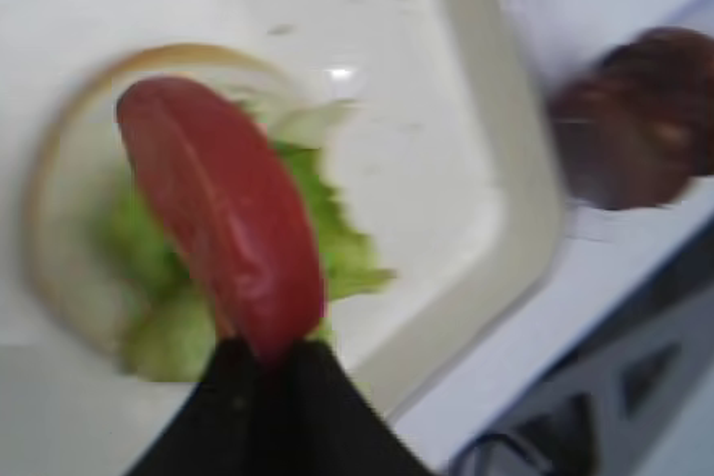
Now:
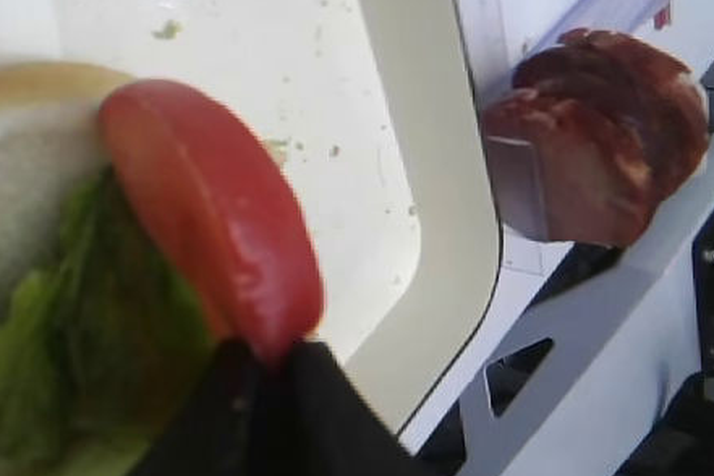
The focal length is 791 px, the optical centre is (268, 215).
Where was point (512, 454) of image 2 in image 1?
[649, 455]
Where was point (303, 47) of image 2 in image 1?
[390, 43]
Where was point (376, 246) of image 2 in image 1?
[461, 207]
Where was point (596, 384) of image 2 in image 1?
out of view
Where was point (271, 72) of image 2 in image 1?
[363, 60]
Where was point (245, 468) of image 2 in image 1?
on the gripper
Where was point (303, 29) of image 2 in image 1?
[390, 30]
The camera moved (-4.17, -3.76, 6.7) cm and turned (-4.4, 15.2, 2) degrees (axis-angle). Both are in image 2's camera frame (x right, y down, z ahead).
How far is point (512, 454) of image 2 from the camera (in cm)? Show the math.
Match in image 1: (649, 455)
Lens distortion: small
With the camera's turn undone = (649, 455) rotated by (4.4, -15.2, -2) degrees = (416, 364)
Shift in x = 416 - 512 = -96 px
Pixels from centre = 416 - 268 = 148 px
Depth = (focal length * move right - pixels from centre * move ahead) / shift = (791 * (-4.17) - 148 * 6.7) / (-96) = (-3298.47 - 991.6) / (-96) = -4290.07 / (-96) = 44.7 cm
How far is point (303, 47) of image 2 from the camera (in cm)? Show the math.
Match in image 1: (390, 43)
Lens distortion: small
With the camera's turn undone = (390, 43) rotated by (4.4, -15.2, -2) degrees = (172, -22)
Shift in x = 172 - 303 = -131 px
Pixels from centre = 172 - 268 = -96 px
Depth = (focal length * move right - pixels from centre * move ahead) / shift = (791 * (-4.17) - (-96) * 6.7) / (-131) = (-3298.47 - (-643.2)) / (-131) = -2655.27 / (-131) = 20.3 cm
